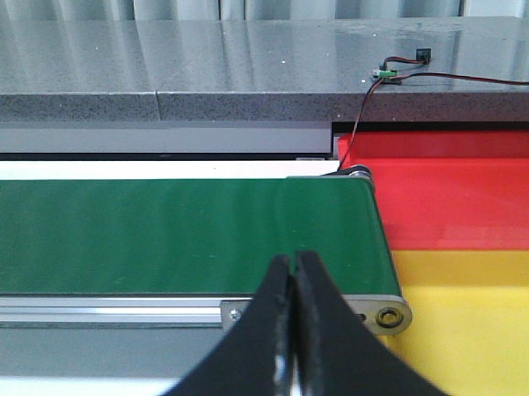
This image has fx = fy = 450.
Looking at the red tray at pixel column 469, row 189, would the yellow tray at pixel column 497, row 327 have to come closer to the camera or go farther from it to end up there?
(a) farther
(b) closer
a
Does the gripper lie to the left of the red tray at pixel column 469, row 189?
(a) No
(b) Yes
b
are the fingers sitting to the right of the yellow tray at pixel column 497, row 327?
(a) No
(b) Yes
a
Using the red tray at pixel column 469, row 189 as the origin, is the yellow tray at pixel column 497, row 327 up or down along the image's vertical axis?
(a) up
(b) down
b
